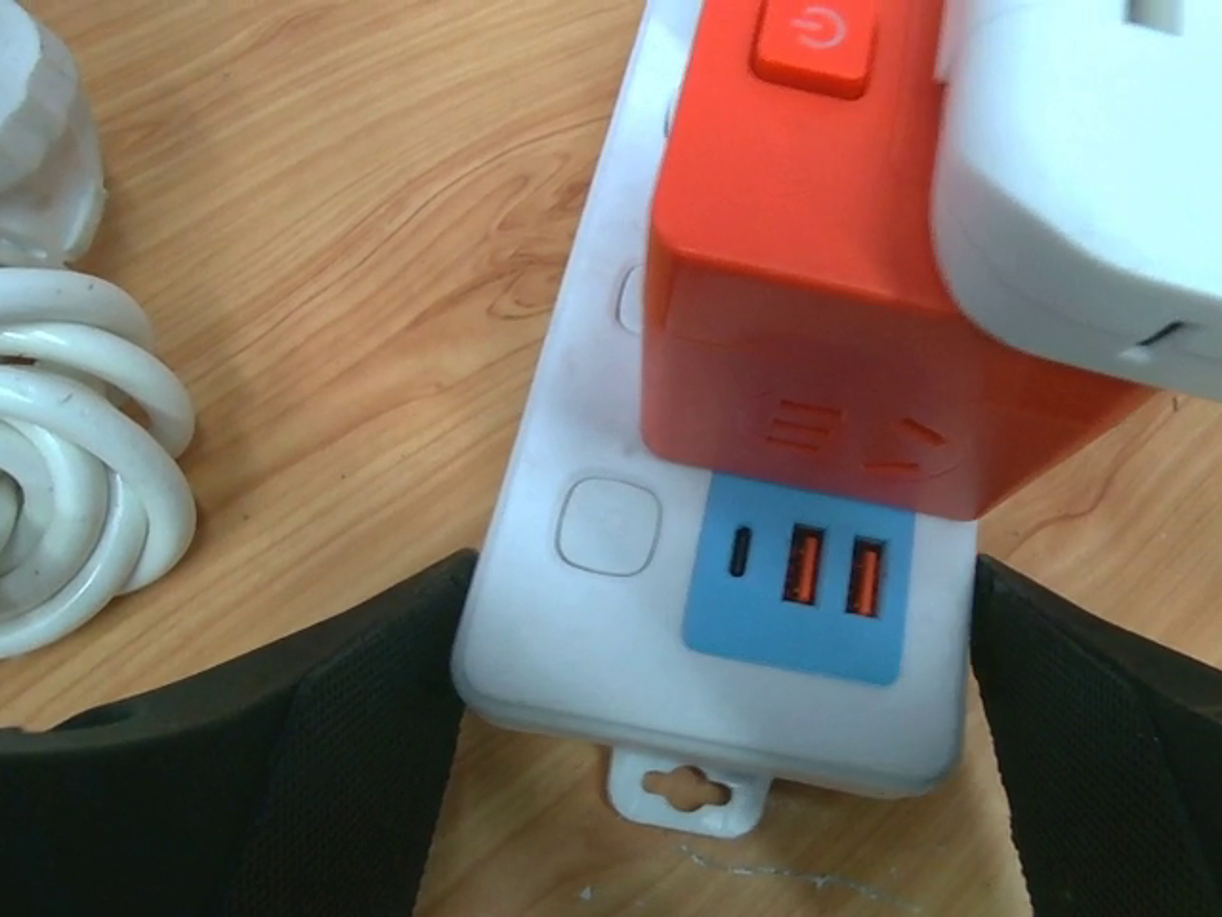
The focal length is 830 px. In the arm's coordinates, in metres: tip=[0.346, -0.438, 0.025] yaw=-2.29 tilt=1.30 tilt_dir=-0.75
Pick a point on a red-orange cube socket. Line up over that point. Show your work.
Red-orange cube socket: at (831, 386)
Spot straight below the gripper: (726, 569)
Offset right in the image: about 0.007 m
Offset up in the image: about 0.005 m
Image right, in the arm's axes = (cos(yaw), sin(yaw)) = (cos(-2.29), sin(-2.29)) = (-0.659, -0.752)
Image up, in the arm's axes = (-sin(yaw), cos(yaw)) = (0.752, -0.659)
Move = offset right * image right + offset up * image up = 0.007 * (-0.659, -0.752) + 0.005 * (0.752, -0.659) = (-0.001, -0.009) m
Goal = tip + move = (0.346, -0.438) + (-0.001, -0.009) = (0.345, -0.447) m
Length of the move = sqrt((-0.001)^2 + (-0.009)^2) = 0.009 m
Lined up already (within 0.02 m)? 0.009 < 0.02, so yes
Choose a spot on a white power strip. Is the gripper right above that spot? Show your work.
White power strip: at (724, 679)
Spot straight below the gripper: (726, 569)
Offset right in the image: about -0.001 m
Offset up in the image: about -0.023 m
Image right, in the arm's axes = (cos(yaw), sin(yaw)) = (cos(-2.29), sin(-2.29)) = (-0.659, -0.752)
Image up, in the arm's axes = (-sin(yaw), cos(yaw)) = (0.752, -0.659)
Move = offset right * image right + offset up * image up = -0.001 * (-0.659, -0.752) + (-0.023) * (0.752, -0.659) = (-0.017, 0.016) m
Goal = tip + move = (0.346, -0.438) + (-0.017, 0.016) = (0.329, -0.422) m
Length of the move = sqrt((-0.017)^2 + 0.016^2) = 0.023 m
Lined up (within 0.02 m)? 0.023 >= 0.02, so no
